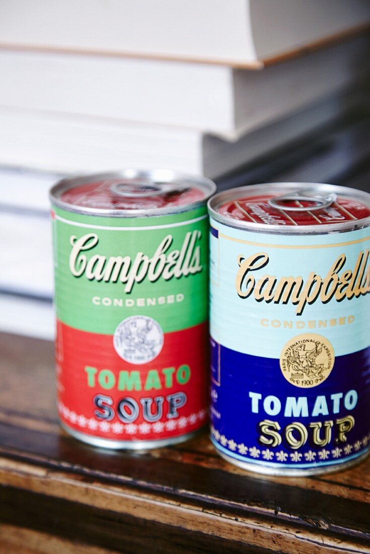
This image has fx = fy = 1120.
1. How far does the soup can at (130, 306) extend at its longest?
~11.2 cm.
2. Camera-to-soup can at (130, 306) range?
~44.7 cm.
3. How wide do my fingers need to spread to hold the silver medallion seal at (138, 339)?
~2.0 cm.
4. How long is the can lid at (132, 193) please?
~6.9 cm.
